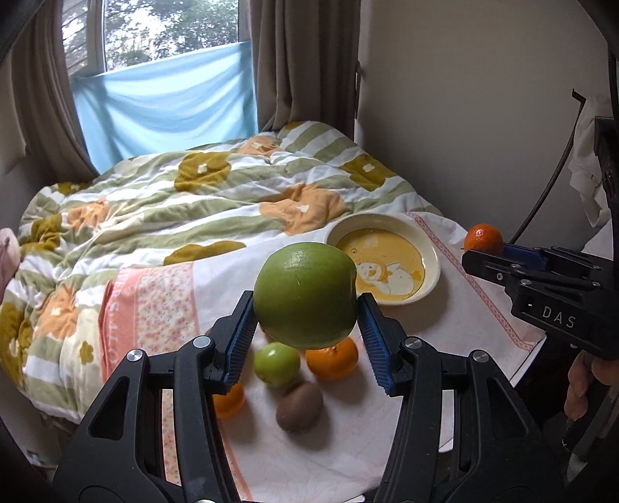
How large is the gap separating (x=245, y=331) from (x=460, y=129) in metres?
1.02

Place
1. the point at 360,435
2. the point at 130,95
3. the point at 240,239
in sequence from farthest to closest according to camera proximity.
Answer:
the point at 130,95, the point at 240,239, the point at 360,435

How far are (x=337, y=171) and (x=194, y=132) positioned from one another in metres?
0.98

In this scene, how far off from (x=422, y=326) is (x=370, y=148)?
49.62 inches

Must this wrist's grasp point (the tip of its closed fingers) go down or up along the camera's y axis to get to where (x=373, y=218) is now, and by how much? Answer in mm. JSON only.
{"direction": "up", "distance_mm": 70}

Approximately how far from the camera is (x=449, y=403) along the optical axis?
0.700 feet

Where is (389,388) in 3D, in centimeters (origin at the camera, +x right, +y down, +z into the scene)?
(2.7, 5.0, 6.3)

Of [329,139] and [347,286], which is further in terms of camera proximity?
[329,139]

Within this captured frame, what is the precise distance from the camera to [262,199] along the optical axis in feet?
2.68

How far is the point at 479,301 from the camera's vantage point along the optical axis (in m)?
0.33

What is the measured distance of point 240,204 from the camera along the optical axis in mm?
788

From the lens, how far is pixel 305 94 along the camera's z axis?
1.10 meters

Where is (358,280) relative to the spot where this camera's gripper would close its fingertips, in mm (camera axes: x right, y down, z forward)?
(79, 34, 230)

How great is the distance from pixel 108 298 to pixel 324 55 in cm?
143.2

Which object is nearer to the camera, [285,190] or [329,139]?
[285,190]

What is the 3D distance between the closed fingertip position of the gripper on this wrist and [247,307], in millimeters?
40

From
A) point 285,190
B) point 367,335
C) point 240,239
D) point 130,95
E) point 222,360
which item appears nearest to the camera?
point 222,360

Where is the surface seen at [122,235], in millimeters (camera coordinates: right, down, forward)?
(-658, -4, 651)

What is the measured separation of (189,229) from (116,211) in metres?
0.40

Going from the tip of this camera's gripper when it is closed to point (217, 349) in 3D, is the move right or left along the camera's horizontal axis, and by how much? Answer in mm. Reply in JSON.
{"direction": "left", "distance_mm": 31}

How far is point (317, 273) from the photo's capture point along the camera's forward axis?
9.6 cm

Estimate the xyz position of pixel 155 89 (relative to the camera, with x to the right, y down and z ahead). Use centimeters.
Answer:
(-89.4, -86.0, 97.4)

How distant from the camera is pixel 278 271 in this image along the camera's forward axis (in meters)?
0.10

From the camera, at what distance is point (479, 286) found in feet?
1.16

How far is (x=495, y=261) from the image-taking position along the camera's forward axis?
120 millimetres

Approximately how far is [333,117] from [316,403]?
1486 mm

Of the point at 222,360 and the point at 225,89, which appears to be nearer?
the point at 222,360
